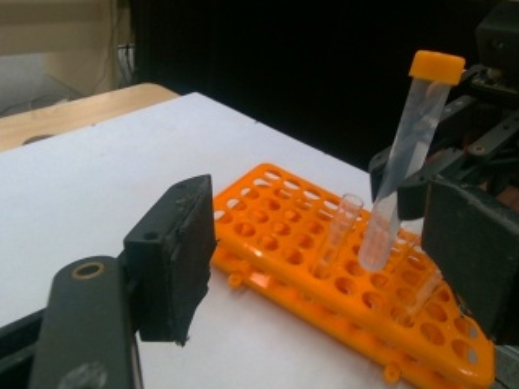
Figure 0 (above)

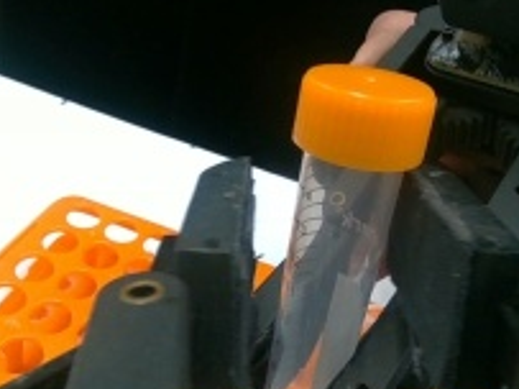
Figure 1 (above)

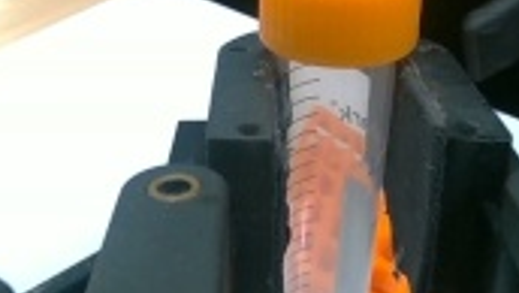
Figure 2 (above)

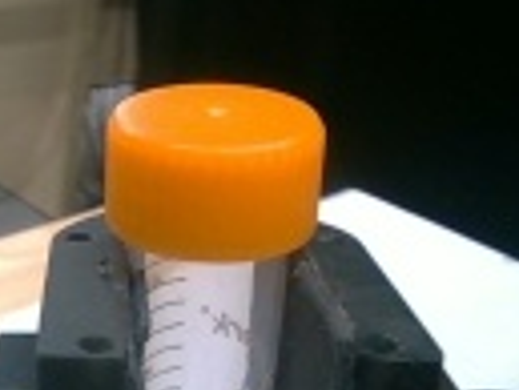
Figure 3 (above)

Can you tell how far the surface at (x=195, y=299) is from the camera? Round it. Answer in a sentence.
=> Looking through the camera, the surface at (x=195, y=299) is about 4 in away.
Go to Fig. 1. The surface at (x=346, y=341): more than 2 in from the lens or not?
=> Yes.
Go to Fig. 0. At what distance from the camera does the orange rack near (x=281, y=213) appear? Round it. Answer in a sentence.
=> From where the picture was taken, the orange rack near (x=281, y=213) is about 12 in away.
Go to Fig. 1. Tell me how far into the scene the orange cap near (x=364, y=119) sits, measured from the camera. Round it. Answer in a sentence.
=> The z-distance from the camera to the orange cap near (x=364, y=119) is 3 in.
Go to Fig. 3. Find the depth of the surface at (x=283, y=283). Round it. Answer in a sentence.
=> The camera's distance to the surface at (x=283, y=283) comes out to 4 in.
